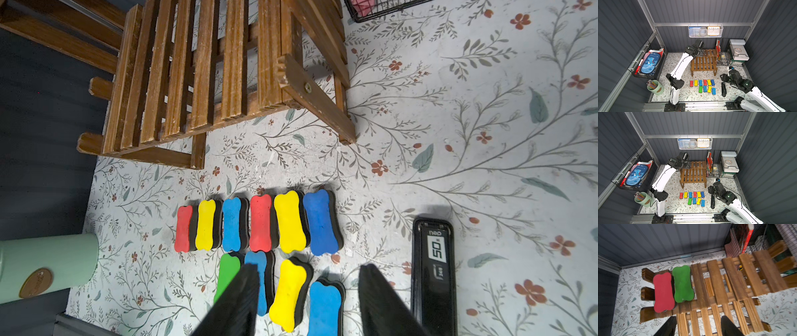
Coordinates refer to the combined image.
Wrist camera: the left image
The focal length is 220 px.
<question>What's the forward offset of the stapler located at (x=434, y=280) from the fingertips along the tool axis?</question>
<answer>About 6.4 cm, forward only.</answer>
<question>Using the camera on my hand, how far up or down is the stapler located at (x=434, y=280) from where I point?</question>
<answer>I'd say 9.6 cm down.</answer>
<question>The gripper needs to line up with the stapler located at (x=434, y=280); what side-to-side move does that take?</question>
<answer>For the stapler located at (x=434, y=280): 10.7 cm right.</answer>
